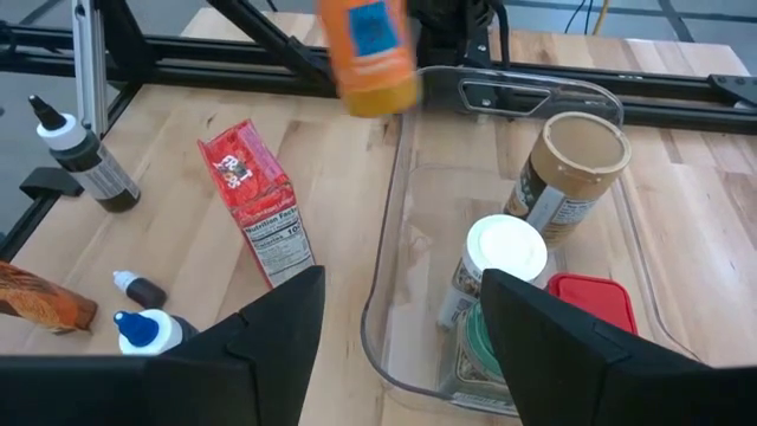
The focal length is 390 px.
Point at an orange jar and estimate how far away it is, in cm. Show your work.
Location: (369, 53)
Edges: (331, 61), (411, 47)
Size in pixels = sqrt((411 - 331)^2 + (61 - 47)^2) = 81 px
True size ≈ 4.4 cm
Depth = focal length * true size / size in pixels = 390 * 4.4 / 81 = 21.2 cm
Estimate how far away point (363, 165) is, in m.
0.399
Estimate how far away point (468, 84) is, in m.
0.414
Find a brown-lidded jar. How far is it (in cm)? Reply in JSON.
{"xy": [577, 160], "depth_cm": 25.9}
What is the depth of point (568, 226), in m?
0.295
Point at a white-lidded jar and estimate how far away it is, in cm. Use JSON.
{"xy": [506, 251], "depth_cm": 21.3}
